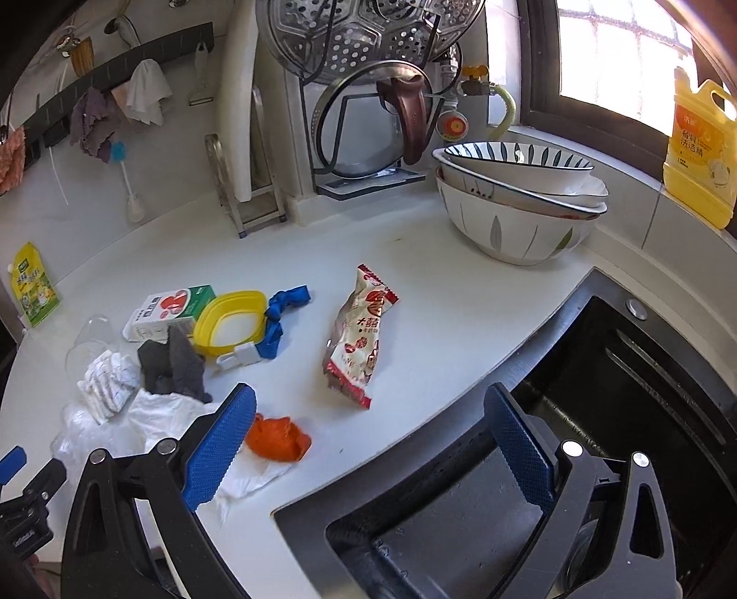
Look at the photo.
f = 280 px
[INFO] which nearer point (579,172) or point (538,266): Point (579,172)
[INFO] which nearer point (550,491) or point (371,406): Point (550,491)
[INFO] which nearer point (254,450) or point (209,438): Point (209,438)
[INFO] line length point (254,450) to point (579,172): 34.6 centimeters
